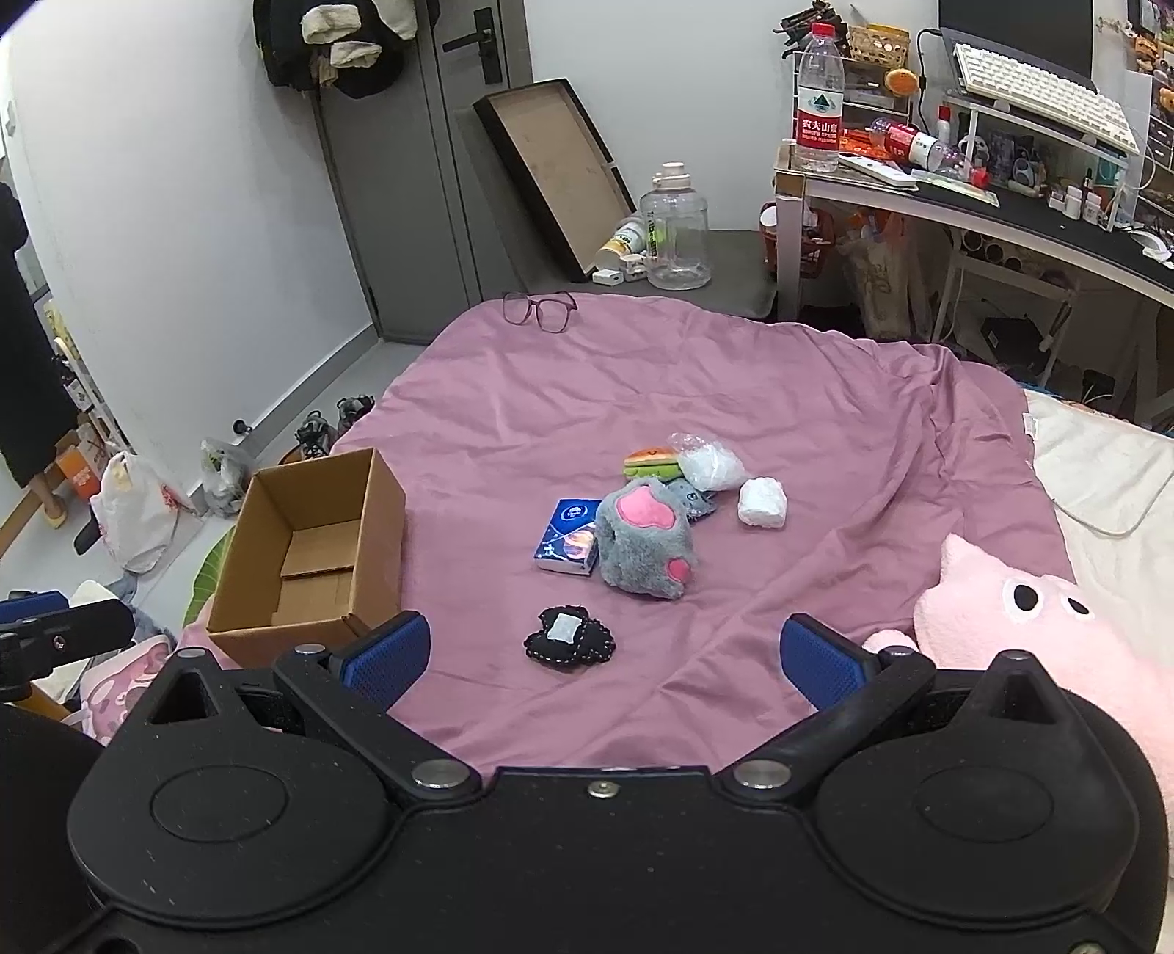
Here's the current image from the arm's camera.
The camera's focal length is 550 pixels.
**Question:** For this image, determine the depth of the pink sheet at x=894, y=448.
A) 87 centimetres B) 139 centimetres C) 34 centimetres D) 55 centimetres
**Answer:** D

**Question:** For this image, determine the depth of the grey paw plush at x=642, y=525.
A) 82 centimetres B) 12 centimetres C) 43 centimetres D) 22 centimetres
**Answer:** C

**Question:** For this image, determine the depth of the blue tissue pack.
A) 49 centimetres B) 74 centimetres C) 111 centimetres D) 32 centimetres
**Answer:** A

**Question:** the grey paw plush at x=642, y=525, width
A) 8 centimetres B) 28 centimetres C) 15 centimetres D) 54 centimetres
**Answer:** A

